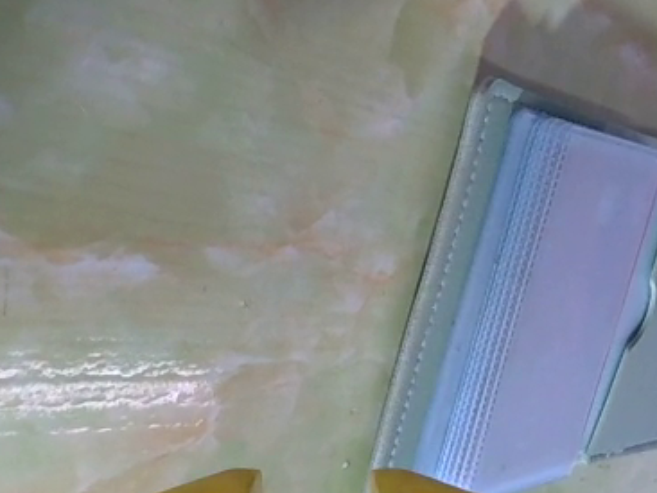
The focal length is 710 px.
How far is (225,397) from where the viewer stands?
135 millimetres

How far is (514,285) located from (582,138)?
0.037 metres

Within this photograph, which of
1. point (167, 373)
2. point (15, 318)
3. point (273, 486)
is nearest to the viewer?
point (15, 318)

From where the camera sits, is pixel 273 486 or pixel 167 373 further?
pixel 273 486

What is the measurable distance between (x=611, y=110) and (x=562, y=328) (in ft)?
0.203

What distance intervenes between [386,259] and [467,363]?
0.108ft

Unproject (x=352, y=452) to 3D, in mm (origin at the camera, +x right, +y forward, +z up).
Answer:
(6, 164, -48)

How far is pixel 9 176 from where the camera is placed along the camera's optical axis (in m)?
0.099

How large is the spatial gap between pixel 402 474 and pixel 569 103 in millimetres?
124

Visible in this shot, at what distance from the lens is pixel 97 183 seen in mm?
107

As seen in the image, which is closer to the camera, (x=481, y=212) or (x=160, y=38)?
(x=160, y=38)

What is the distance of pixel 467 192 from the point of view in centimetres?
15.2

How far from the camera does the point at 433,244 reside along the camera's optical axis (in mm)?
154

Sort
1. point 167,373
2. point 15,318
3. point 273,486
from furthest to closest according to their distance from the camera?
1. point 273,486
2. point 167,373
3. point 15,318

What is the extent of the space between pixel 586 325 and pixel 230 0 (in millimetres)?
128

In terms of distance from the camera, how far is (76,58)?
0.328 ft

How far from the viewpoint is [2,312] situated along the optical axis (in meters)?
0.103

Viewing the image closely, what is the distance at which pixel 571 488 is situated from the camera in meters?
0.244

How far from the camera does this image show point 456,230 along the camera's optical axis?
0.503 feet

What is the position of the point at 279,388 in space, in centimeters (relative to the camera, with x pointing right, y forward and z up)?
(-1.0, 14.3, -2.9)

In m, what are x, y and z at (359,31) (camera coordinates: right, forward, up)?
(0.006, 0.131, 0.040)

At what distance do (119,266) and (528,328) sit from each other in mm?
102

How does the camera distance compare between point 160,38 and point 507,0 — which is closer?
point 160,38
